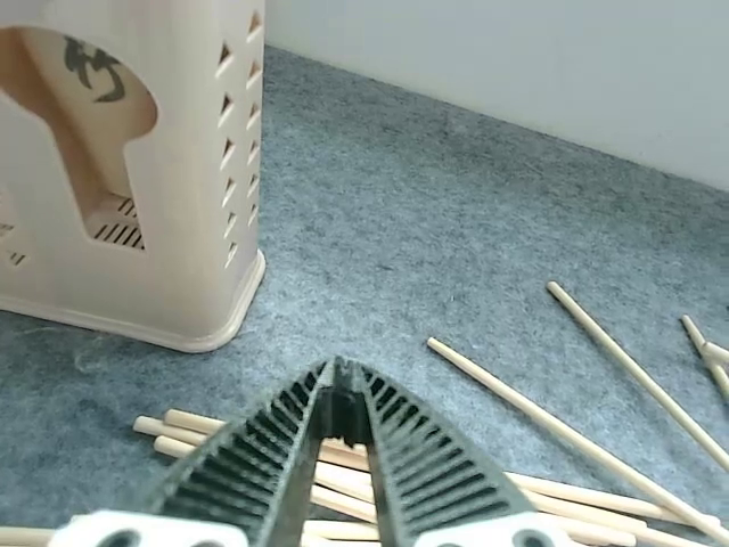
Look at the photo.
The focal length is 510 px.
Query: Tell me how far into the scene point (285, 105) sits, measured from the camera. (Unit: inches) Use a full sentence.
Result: Point (285, 105) sits 15.2 inches from the camera.
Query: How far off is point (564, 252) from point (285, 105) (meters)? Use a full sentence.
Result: Point (564, 252) lies at a distance from point (285, 105) of about 0.227 meters.
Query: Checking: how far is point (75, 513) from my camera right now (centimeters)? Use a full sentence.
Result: In camera coordinates, point (75, 513) has a depth of 17.4 centimeters.
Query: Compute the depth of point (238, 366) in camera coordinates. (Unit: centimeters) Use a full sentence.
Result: From the lens, point (238, 366) is about 22.4 centimeters away.
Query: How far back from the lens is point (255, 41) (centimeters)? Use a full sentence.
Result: Point (255, 41) appears at a camera distance of 16.9 centimeters.
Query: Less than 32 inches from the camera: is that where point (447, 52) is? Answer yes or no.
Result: Yes.
